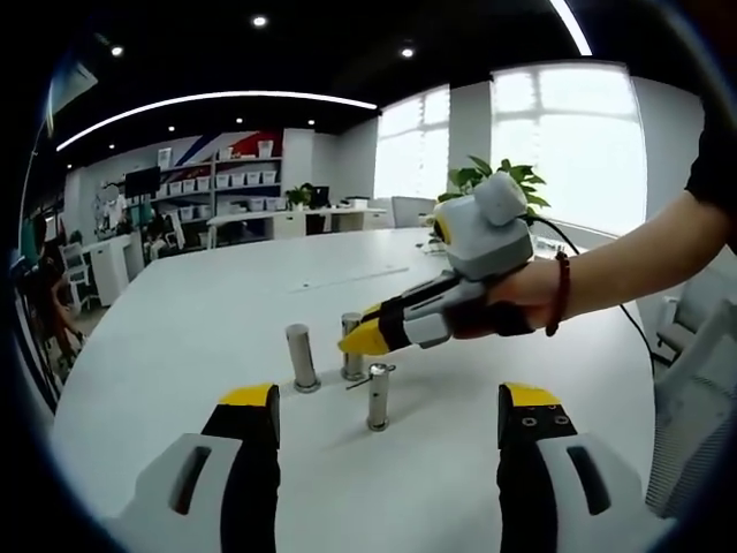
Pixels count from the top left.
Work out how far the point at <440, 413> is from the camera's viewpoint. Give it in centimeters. approximately 19.0 cm
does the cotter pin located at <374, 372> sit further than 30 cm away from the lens no
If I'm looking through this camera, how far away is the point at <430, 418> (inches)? approximately 7.2 in
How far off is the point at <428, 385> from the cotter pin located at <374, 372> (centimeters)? approximately 9.8 cm
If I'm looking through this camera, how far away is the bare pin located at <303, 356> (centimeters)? approximately 19.8 cm
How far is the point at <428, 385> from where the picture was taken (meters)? approximately 0.225 m
